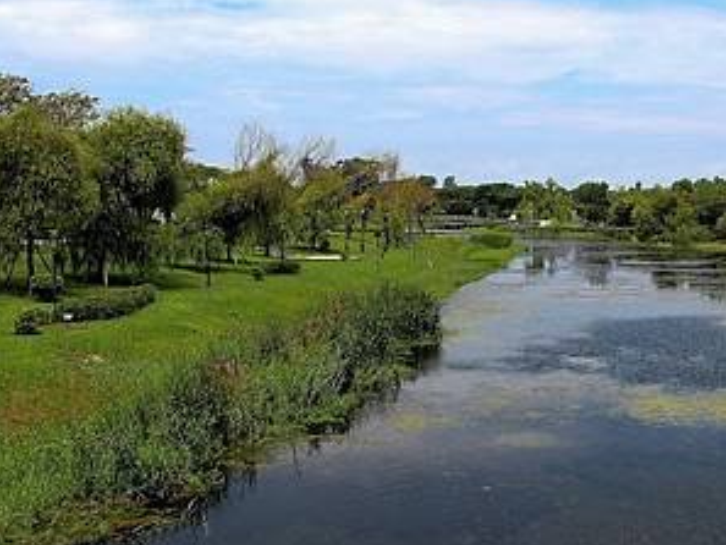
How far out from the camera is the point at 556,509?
2328 cm

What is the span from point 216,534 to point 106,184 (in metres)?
36.3

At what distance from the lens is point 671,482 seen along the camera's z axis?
25.1m

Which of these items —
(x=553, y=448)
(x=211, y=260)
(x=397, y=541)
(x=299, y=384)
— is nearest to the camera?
(x=397, y=541)

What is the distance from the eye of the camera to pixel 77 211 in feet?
164

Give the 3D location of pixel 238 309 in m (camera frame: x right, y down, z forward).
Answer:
(-6.16, 1.84, 51.71)

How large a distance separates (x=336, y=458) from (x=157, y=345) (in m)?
13.7

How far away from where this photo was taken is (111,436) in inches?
1027

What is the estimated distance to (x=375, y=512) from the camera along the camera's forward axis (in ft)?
77.0

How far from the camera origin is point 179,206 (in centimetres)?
6379

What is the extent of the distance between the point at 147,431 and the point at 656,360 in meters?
24.6

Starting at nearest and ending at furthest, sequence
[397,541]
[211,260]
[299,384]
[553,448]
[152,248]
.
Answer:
[397,541], [553,448], [299,384], [152,248], [211,260]

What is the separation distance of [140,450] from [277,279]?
134ft

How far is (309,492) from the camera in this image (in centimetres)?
2521

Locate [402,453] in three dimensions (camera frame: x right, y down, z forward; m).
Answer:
(1.12, 5.09, 28.72)

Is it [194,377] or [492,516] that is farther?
[194,377]

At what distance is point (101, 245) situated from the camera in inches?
2140

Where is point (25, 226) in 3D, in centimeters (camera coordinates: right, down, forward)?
(-1522, -210, 4790)

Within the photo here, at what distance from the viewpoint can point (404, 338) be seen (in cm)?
4820

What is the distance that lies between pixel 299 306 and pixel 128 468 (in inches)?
1253

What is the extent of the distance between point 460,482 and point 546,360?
19.6m

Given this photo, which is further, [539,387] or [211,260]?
[211,260]

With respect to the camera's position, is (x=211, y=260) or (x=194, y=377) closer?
(x=194, y=377)
